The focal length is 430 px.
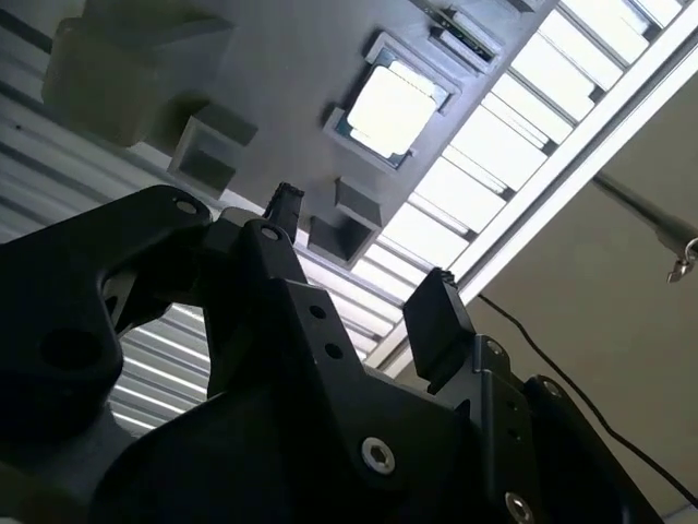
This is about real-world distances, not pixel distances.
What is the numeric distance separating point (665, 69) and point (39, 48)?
0.38 m

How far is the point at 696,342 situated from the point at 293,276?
1.80 m

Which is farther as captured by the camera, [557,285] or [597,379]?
[597,379]

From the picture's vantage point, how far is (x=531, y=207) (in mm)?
312

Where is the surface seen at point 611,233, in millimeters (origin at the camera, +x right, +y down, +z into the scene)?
(754, -80, 1227)

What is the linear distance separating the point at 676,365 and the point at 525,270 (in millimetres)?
727

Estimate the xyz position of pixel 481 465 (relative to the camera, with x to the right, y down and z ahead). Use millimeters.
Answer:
(23, 35, 73)

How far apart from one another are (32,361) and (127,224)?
39 mm

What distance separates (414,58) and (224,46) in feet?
0.35

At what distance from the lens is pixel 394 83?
0.798ft

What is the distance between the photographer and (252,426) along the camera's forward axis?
6.7 centimetres

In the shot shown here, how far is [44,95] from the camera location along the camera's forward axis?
12.8 cm

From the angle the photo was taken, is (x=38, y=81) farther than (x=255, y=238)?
Yes

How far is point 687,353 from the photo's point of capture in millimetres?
1459

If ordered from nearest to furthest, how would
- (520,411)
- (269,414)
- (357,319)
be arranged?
(269,414) < (520,411) < (357,319)

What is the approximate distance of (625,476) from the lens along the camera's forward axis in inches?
3.54

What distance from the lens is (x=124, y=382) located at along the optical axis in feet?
1.30

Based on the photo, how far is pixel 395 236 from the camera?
32.0cm

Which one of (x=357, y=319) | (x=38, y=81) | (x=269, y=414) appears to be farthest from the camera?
(x=357, y=319)

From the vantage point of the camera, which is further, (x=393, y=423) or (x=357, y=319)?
(x=357, y=319)

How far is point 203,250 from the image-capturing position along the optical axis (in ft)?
0.32

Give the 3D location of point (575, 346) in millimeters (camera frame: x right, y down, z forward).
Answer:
(770, 290, 1454)

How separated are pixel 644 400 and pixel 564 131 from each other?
1740mm
